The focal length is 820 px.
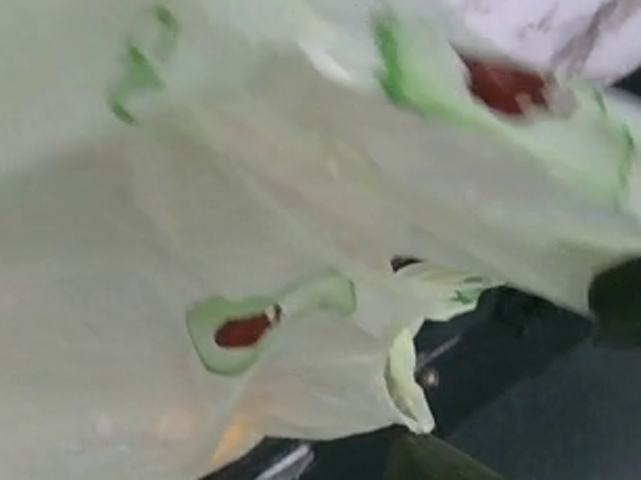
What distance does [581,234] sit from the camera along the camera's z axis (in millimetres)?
180

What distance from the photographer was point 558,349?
60.8 cm

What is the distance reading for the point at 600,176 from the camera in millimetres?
162

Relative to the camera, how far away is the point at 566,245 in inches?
7.51

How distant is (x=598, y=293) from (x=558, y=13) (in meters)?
0.389

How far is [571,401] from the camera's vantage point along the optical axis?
2.051ft

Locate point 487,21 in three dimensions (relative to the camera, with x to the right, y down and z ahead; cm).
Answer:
(9.8, -12.9, 53.4)

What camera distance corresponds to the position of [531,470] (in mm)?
617

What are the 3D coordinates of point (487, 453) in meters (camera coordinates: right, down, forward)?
(0.118, 0.154, 0.593)

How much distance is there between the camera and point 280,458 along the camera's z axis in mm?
508

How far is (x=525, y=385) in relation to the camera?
0.600 m

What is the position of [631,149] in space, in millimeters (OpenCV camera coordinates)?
(56, -16, 162)

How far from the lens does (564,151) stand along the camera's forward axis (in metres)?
0.159
